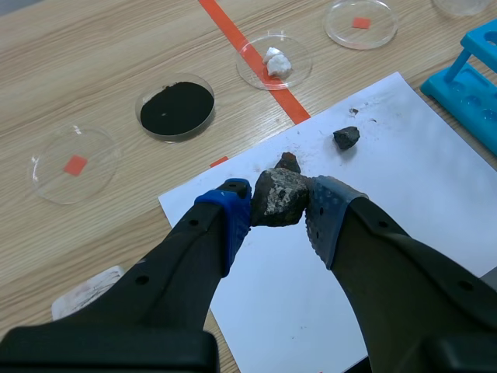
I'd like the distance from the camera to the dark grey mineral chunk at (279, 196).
5.5 in.

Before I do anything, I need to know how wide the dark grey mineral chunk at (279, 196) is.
1.0 in.

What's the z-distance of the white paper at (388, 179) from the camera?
11.5 in.

